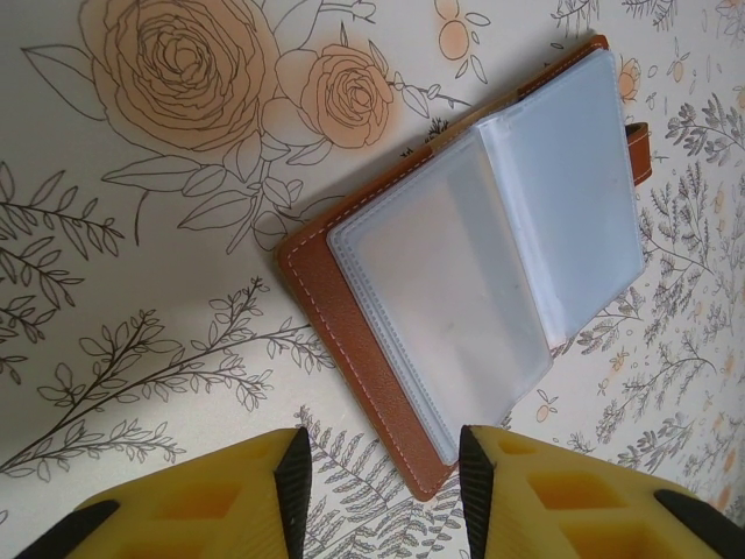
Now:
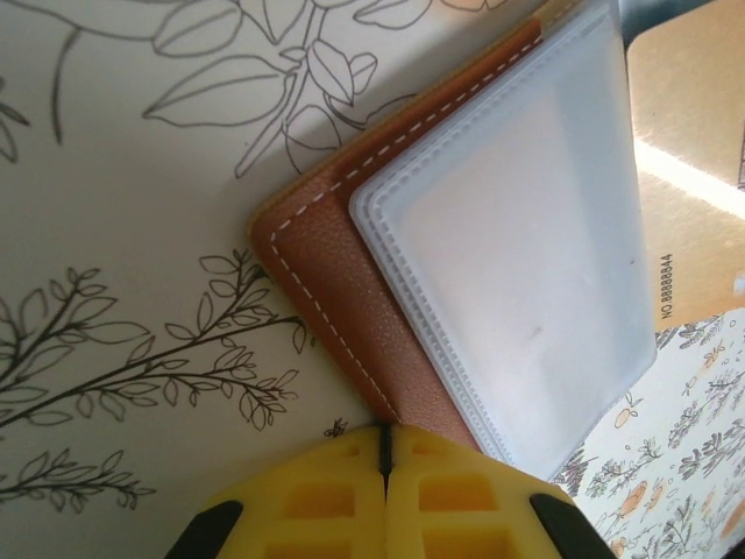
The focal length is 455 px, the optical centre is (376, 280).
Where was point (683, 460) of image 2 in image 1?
[620, 455]
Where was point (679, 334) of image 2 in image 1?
[577, 342]
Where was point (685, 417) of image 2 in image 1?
[607, 415]
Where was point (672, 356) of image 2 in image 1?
[575, 361]
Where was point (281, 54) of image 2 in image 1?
[247, 187]
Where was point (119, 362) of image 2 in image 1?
[165, 364]
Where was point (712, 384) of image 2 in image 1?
[627, 386]
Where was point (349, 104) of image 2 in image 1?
[289, 207]
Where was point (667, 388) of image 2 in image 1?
[580, 388]
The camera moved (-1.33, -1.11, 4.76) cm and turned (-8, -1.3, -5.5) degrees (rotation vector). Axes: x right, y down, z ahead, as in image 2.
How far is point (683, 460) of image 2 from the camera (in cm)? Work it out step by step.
Match in image 1: (620, 455)
Lens distortion: small
Corrected for the turn = (620, 455) rotated by (8, 1.3, 5.5) degrees = (608, 409)
Parallax in x = 608 - 683 = -75 px
Pixels from centre = 608 - 376 = 232 px
Depth = (focal length × move right - pixels from centre × move ahead) / parallax = (455 × (-1.33) - 232 × 4.76) / (-75) = (-605.15 - 1104.32) / (-75) = -1709.47 / (-75) = 22.8 cm
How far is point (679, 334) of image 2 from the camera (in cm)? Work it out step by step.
Match in image 1: (577, 342)
Lens distortion: small
Corrected for the turn = (577, 342) rotated by (8, 1.3, 5.5) degrees = (583, 298)
Parallax in x = 583 - 679 = -96 px
Pixels from centre = 583 - 376 = 207 px
Depth = (focal length × move right - pixels from centre × move ahead) / parallax = (455 × (-1.33) - 207 × 4.76) / (-96) = (-605.15 - 985.32) / (-96) = -1590.47 / (-96) = 16.6 cm
